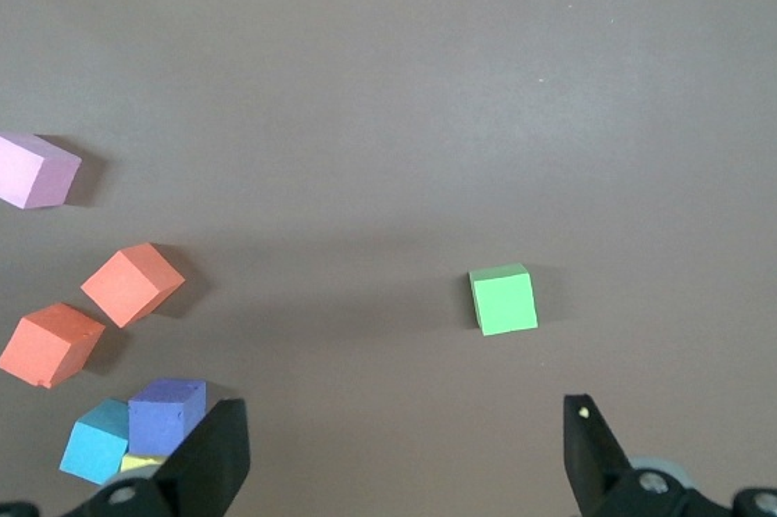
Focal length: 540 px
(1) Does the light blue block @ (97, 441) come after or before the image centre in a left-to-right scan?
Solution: Before
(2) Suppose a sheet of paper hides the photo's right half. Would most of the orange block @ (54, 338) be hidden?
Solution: No
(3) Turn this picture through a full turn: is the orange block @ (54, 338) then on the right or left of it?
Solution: Left
